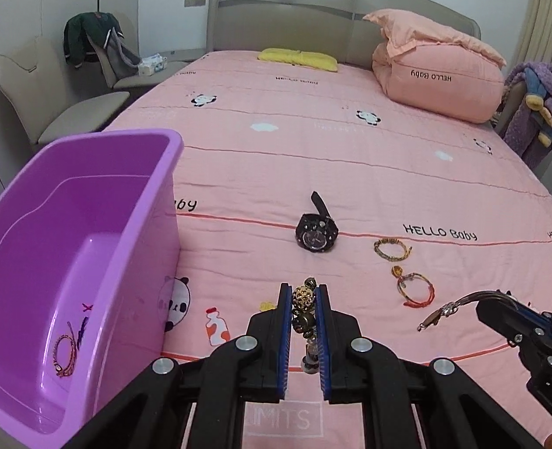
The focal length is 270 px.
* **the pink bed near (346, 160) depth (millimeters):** 640
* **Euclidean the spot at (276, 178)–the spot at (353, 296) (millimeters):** 303
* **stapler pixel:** Not in the image
